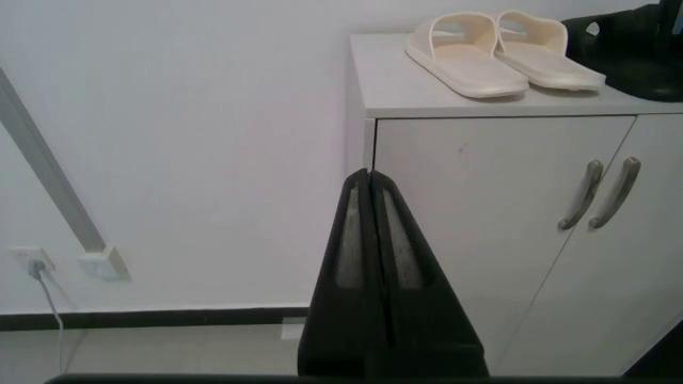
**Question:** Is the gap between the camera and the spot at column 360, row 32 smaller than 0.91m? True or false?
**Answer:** true

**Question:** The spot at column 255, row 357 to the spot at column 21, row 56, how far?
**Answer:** 0.671m

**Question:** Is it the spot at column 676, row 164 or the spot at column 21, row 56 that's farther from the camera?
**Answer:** the spot at column 21, row 56

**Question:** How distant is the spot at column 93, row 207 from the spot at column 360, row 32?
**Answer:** 0.539m

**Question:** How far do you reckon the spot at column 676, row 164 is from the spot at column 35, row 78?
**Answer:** 0.773m

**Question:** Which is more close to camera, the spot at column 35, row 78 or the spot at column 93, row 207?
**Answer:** the spot at column 35, row 78

